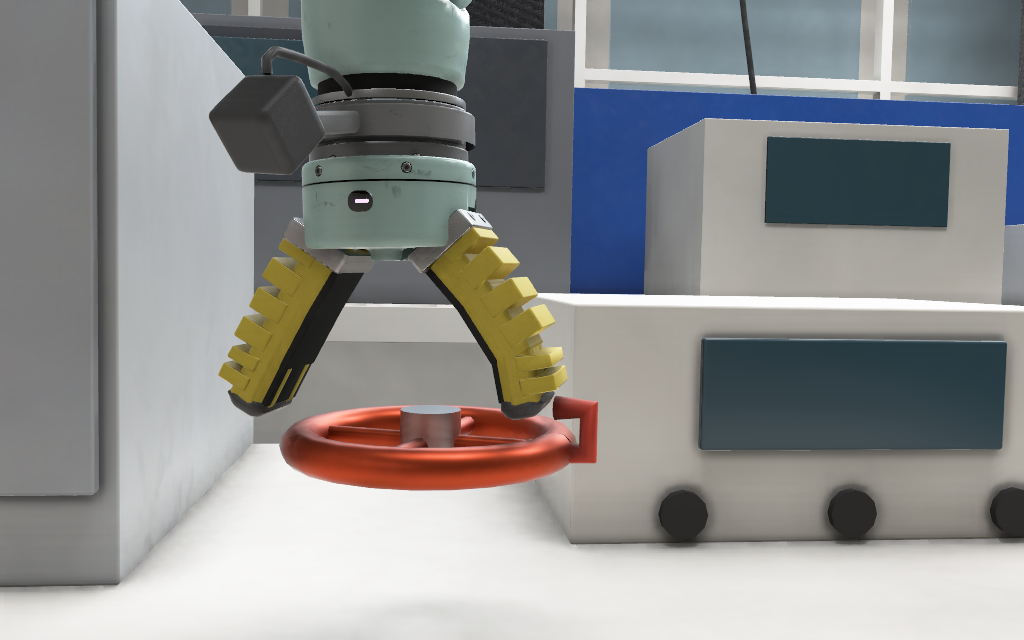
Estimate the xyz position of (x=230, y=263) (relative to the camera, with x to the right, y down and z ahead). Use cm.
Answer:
(-23.4, -4.7, 75.5)

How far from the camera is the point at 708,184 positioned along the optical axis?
168.6 centimetres

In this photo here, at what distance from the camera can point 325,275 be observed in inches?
14.26

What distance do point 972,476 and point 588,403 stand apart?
355 mm

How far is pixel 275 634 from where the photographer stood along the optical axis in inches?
16.49

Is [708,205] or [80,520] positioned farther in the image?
[708,205]

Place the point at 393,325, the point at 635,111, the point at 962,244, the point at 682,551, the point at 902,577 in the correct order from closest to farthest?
the point at 902,577 → the point at 682,551 → the point at 393,325 → the point at 962,244 → the point at 635,111

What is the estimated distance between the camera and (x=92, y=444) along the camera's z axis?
1.528ft

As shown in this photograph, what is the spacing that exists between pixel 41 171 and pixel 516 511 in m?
0.369

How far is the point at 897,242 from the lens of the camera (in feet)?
5.678

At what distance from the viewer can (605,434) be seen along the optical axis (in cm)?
56.3

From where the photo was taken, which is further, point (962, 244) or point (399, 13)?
point (962, 244)

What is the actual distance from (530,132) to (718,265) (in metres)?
0.429

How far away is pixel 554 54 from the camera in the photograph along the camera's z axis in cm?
161.3

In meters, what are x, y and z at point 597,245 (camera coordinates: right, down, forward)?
(0.214, -0.186, 2.278)

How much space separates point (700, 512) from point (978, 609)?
0.521ft

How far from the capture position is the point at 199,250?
646 mm

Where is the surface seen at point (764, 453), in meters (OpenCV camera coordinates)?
(0.159, 0.084, 0.574)

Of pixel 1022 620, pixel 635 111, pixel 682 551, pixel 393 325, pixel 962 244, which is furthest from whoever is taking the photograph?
pixel 635 111

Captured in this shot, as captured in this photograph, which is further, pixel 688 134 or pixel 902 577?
pixel 688 134

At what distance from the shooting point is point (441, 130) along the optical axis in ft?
1.129

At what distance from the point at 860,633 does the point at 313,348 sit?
28.8 cm

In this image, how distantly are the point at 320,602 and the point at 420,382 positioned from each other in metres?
3.927
